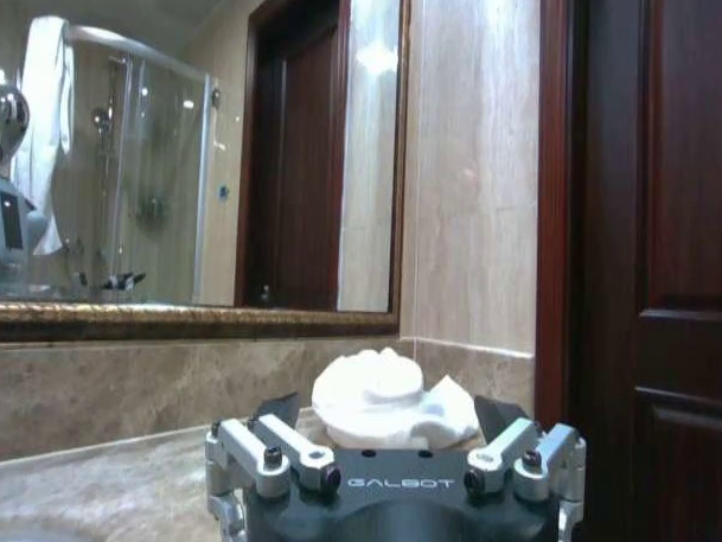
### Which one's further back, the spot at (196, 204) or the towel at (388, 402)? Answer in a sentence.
From the camera's viewpoint, the farther of the spot at (196, 204) and the towel at (388, 402) is the spot at (196, 204).

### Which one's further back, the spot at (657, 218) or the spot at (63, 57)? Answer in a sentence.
From the camera's viewpoint, the farther of the spot at (657, 218) and the spot at (63, 57) is the spot at (63, 57).

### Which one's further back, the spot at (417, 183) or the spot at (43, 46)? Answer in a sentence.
From the camera's viewpoint, the farther of the spot at (417, 183) and the spot at (43, 46) is the spot at (43, 46).

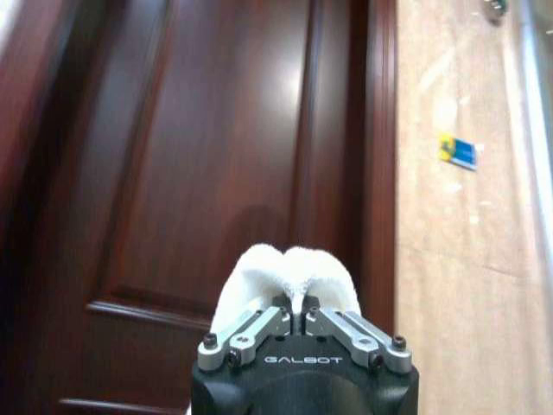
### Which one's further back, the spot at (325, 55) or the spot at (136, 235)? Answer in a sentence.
From the camera's viewpoint, the farther of the spot at (325, 55) and the spot at (136, 235) is the spot at (325, 55).

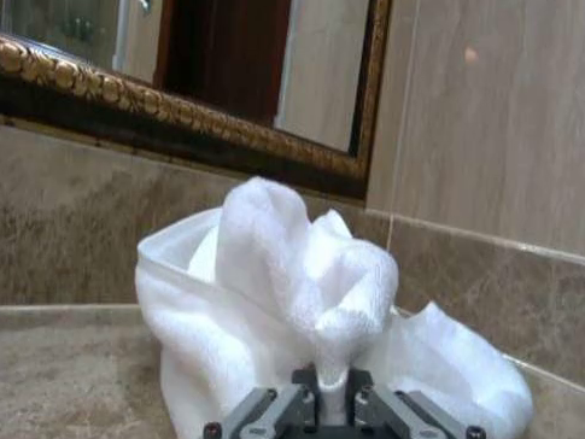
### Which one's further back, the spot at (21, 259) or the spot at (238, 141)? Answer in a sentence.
From the camera's viewpoint, the farther of the spot at (21, 259) and the spot at (238, 141) is the spot at (238, 141).

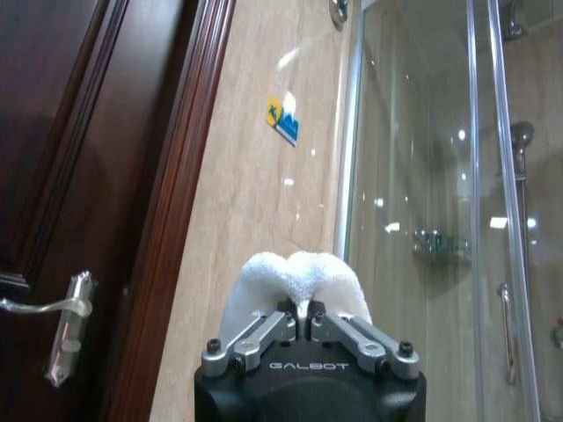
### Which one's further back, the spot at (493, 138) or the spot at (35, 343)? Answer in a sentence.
From the camera's viewpoint, the farther of the spot at (493, 138) and the spot at (35, 343) is the spot at (493, 138).

